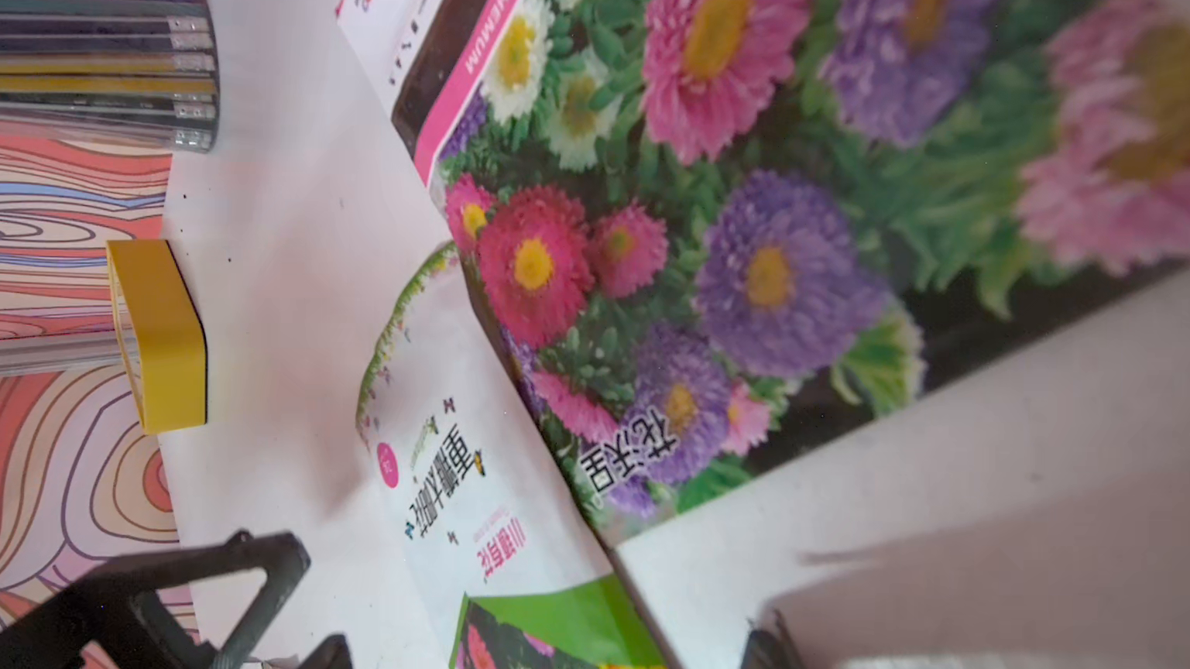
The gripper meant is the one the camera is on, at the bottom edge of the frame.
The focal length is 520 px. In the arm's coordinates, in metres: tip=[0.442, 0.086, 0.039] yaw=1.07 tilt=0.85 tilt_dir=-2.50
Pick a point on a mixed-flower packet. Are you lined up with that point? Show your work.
Mixed-flower packet: at (802, 145)
Going straight down, the gripper lands at: (652, 596)
Offset right in the image ~ 0.028 m
Offset up in the image ~ 0.084 m
Image right, in the arm's axes = (cos(yaw), sin(yaw)) = (cos(1.07), sin(1.07)) = (0.480, 0.877)
Image up, in the arm's axes = (-sin(yaw), cos(yaw)) = (-0.877, 0.480)
Move = offset right * image right + offset up * image up = 0.028 * (0.480, 0.877) + 0.084 * (-0.877, 0.480) = (-0.060, 0.065) m
Goal = tip + move = (0.442, 0.086) + (-0.060, 0.065) = (0.382, 0.151) m
Distance to move = sqrt((-0.060)**2 + 0.065**2) = 0.088 m
Lined up (within 0.02 m)? 0.088 >= 0.02, so no
